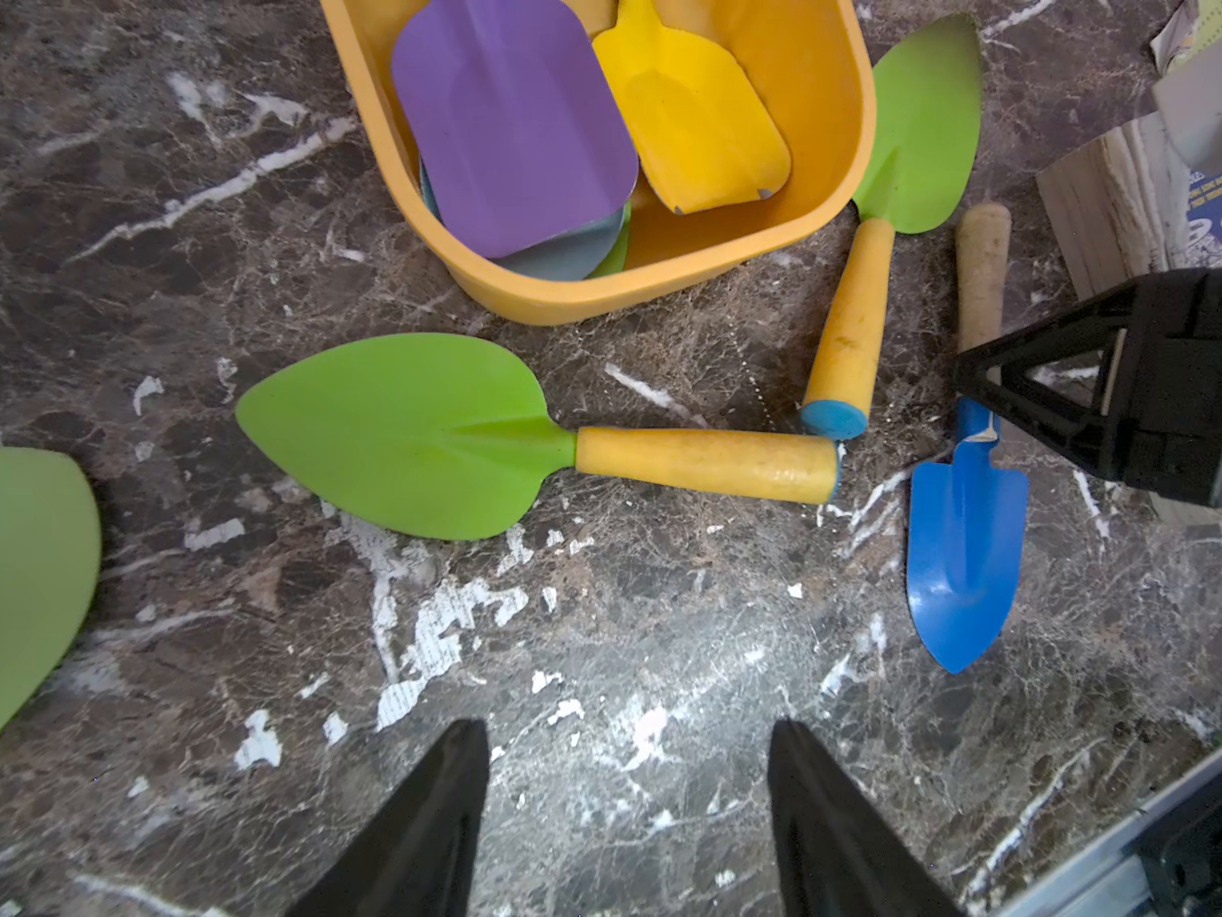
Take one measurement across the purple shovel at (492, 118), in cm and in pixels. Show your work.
Real span ~ 6.9 cm
Edge pixels: (419, 147), (603, 75)
Span in the image = sqrt((603 - 419)**2 + (147 - 75)**2) = 198 px
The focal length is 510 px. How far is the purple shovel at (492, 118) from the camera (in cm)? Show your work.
Depth = focal length * real span / span in the image = 510 * 6.9 / 198 = 17.8 cm
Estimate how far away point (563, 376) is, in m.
0.213
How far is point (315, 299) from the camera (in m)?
0.192
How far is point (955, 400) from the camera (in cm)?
26.1
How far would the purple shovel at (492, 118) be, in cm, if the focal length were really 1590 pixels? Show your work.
Depth = focal length * real span / span in the image = 1590 * 6.9 / 198 = 55.4 cm
